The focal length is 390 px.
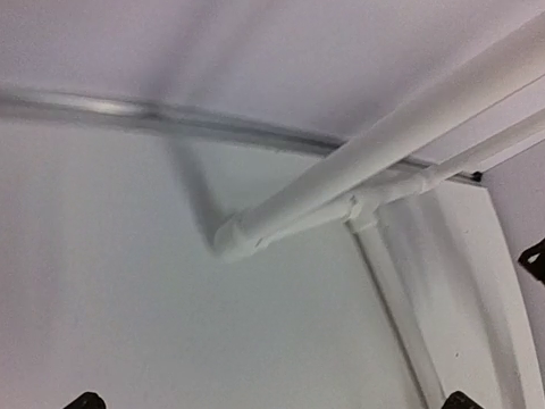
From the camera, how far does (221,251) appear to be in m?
0.35

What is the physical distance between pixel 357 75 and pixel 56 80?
330mm

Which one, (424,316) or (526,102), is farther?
(526,102)

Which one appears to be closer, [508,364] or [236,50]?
[236,50]

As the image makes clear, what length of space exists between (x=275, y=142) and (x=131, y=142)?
0.611 feet

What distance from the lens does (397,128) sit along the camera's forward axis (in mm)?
208

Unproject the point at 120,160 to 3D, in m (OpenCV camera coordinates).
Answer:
(-0.138, -0.041, 0.333)

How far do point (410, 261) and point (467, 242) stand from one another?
0.706 ft

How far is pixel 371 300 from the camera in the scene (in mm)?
440

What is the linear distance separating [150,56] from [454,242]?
1.830 ft

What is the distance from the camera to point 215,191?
0.38m

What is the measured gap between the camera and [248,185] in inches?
16.06

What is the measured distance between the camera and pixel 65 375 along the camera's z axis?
0.760ft

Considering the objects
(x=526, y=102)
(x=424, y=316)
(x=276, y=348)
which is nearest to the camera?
(x=276, y=348)

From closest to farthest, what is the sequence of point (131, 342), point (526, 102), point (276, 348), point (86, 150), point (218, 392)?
point (131, 342), point (218, 392), point (86, 150), point (276, 348), point (526, 102)

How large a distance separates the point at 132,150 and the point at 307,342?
25.1cm

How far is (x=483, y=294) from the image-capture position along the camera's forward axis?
2.021ft

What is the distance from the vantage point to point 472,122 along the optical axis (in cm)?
59.7

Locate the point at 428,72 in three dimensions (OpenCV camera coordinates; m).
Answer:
(0.199, -0.171, 0.449)

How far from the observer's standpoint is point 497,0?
0.34 metres

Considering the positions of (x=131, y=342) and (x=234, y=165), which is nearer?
(x=131, y=342)

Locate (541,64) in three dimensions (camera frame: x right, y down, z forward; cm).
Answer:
(12.6, -6.8, 14.5)

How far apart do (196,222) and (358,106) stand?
27.6 centimetres
